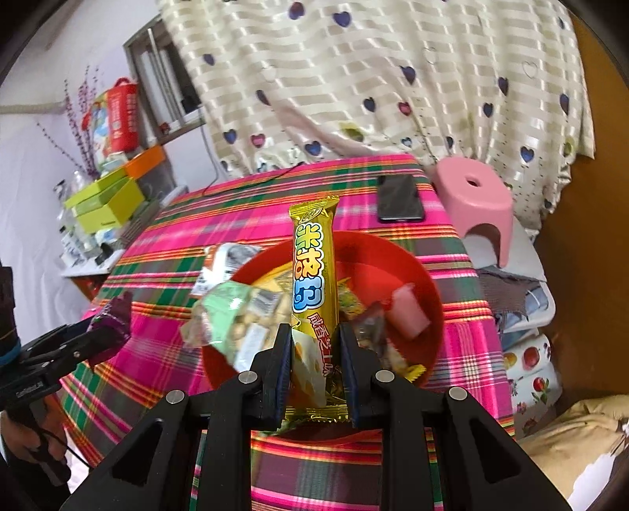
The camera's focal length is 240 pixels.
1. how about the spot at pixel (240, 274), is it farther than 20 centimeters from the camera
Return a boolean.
True
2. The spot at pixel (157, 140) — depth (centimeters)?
70.9 centimeters
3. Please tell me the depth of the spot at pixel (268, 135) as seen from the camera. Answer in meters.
0.671 meters
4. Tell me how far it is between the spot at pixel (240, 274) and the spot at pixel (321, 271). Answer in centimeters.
16.1 centimeters
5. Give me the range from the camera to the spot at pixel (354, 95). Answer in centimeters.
52.2 centimeters
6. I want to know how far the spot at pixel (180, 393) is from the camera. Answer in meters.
0.066 meters
